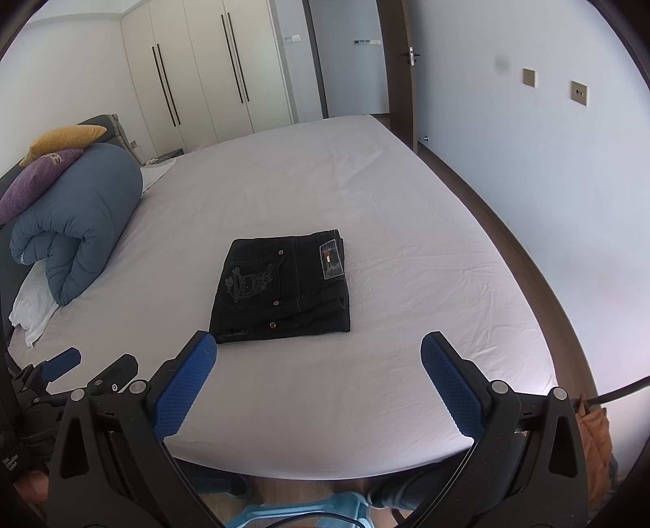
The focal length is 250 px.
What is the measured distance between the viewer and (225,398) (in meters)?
0.41

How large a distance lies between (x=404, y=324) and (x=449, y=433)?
0.776ft

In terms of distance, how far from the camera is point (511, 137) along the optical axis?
1188 millimetres

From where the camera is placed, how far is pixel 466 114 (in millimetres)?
1581

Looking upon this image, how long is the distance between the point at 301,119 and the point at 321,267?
3.11 meters

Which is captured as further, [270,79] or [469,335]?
[270,79]

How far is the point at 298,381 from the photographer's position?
425mm

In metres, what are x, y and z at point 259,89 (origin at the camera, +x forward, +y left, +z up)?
(2.370, 0.743, 2.107)

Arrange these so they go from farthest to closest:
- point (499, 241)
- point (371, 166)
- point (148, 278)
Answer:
point (499, 241), point (371, 166), point (148, 278)

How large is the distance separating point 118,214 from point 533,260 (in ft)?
8.29

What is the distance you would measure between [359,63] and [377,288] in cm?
395.2

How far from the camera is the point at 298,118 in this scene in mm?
2920

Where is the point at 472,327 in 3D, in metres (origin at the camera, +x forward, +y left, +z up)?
(0.441, -0.307, -0.121)

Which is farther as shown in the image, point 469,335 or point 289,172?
point 289,172

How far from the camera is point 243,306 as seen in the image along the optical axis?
0.54m

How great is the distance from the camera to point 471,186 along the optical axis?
1.92 m

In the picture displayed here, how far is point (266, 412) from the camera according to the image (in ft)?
1.27

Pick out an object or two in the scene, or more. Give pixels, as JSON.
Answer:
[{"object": "wall", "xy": [548, 162]}]
